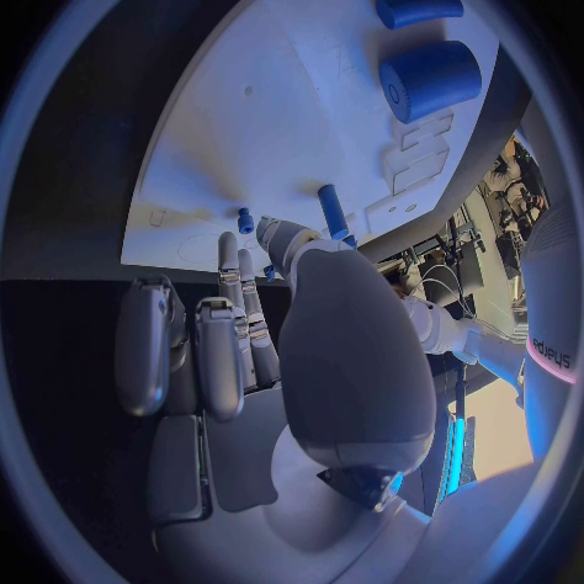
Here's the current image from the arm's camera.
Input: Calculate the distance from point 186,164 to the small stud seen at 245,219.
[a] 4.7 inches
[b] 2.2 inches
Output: b
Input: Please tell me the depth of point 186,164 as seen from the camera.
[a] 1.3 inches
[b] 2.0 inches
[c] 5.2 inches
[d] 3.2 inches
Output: d
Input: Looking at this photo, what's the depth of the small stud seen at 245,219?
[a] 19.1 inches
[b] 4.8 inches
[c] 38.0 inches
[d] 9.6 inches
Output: b
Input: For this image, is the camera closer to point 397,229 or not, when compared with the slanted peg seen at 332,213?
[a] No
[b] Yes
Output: a
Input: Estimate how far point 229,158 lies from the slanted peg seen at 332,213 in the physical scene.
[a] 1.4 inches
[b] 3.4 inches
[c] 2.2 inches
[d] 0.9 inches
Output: b
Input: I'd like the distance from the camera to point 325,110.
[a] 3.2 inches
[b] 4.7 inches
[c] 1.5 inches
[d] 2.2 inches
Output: a
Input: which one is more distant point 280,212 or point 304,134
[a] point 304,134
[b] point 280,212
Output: b
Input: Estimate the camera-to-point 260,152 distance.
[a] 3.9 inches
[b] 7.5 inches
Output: a
